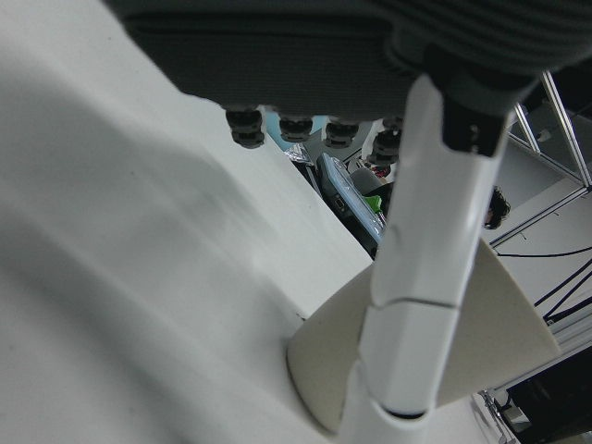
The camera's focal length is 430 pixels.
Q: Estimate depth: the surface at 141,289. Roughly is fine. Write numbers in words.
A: Fifteen centimetres
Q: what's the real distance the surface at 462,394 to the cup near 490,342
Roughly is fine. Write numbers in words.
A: Three centimetres
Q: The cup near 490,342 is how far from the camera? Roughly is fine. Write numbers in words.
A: Sixteen centimetres
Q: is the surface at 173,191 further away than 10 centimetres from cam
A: Yes
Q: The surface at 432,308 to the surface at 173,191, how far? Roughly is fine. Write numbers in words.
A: Sixteen centimetres
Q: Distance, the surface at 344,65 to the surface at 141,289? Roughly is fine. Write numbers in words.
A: Eleven centimetres
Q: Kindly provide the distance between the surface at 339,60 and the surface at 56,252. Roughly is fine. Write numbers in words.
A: Ten centimetres
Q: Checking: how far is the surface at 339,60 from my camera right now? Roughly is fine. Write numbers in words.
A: Eight centimetres
